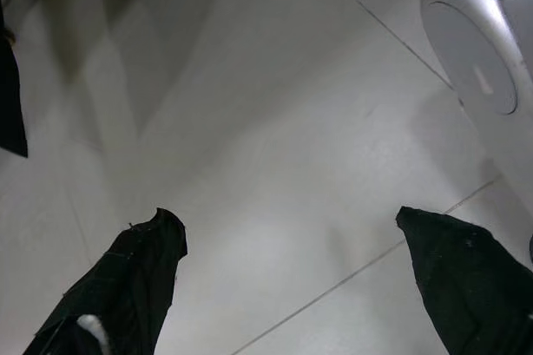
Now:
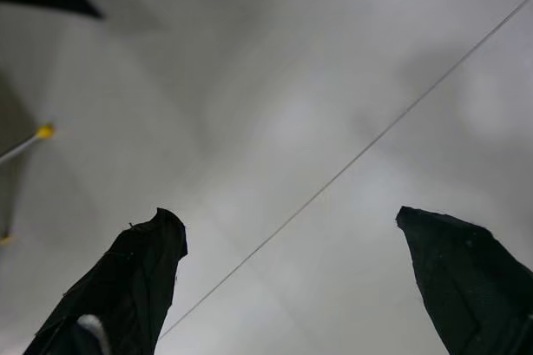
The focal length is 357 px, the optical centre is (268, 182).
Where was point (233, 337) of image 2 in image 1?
out of view
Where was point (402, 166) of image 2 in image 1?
[324, 341]
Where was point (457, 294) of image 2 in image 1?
on the gripper
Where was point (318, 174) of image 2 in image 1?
[237, 329]
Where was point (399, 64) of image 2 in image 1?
[336, 235]
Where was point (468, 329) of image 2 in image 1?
on the gripper
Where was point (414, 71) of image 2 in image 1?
[349, 246]
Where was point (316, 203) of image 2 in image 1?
out of view
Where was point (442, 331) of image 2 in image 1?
on the gripper
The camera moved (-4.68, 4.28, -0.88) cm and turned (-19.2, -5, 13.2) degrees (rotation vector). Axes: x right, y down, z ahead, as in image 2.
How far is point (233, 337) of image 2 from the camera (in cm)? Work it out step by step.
Match in image 1: out of view, so can't triangulate
Depth by eye ≈ 78.0 cm
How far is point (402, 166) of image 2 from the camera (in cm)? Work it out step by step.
Match in image 1: (324, 341)
Lens distortion: small
Corrected for the turn = (324, 341) rotated by (19.2, 5, -13.2) degrees = (371, 196)
Disparity in x = 371 − 402 = -31 px
Pixels from centre = 371 − 268 = 103 px
Depth = (focal length × move right − pixels from centre × move ahead) / disparity = (357 × (-4.68) − 103 × (-0.88)) / (-31) = (-1670.76 − (-90.64)) / (-31) = -1580.12 / (-31) = 51.0 cm
